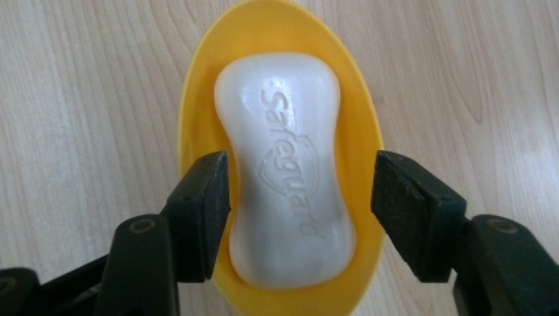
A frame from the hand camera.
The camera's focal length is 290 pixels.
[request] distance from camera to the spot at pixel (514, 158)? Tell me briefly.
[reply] Approximately 17.9 cm.
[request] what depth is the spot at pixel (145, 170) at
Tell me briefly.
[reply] 15.4 cm from the camera.
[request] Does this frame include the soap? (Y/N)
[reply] Y.
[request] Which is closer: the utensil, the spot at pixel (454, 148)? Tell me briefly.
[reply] This photo doesn't show any utensil.
